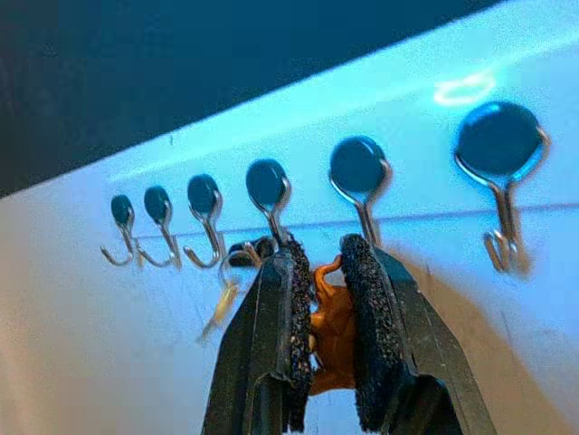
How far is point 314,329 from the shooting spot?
94mm

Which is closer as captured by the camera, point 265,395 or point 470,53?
point 265,395

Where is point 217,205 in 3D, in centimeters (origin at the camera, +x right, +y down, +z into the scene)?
(-3.0, -0.3, 15.4)

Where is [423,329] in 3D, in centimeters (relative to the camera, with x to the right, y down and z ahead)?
(2.7, 2.4, 7.5)

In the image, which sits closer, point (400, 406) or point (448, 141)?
point (400, 406)

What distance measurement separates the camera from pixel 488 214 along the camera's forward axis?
9.5 cm

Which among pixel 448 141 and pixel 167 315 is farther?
pixel 167 315

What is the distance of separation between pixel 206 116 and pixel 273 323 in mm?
102

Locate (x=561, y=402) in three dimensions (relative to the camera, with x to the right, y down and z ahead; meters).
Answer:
(0.072, 0.050, 0.097)

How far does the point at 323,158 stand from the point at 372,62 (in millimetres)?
32

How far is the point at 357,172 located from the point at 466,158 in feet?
0.103

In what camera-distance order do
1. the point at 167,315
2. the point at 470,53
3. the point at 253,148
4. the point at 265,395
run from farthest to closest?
1. the point at 167,315
2. the point at 253,148
3. the point at 470,53
4. the point at 265,395

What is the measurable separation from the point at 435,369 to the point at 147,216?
15.9 cm

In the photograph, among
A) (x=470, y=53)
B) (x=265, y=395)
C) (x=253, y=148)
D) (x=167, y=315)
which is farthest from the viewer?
(x=167, y=315)

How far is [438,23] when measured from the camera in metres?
0.094

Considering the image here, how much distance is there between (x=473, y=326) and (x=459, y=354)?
0.038 m

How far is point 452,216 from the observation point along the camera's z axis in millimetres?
101

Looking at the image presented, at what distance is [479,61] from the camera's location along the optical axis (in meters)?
0.090

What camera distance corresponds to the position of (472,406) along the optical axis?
6.3 centimetres

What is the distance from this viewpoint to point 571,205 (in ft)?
0.277

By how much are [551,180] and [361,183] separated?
0.159 ft

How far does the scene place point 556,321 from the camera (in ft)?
0.304

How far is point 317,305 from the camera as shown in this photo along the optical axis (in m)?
0.101
